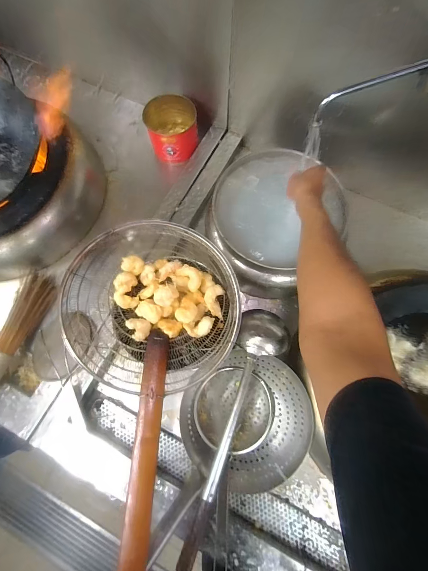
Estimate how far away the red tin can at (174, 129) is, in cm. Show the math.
Edge pixels: (170, 94), (170, 164)
True span ≈ 21.3 cm
Span in pixels = 164 - 94 = 70 px
Focal length ≈ 280 px
Distance = focal length · true span / span in pixels = 280 · 21.3 / 70 = 85.2 cm
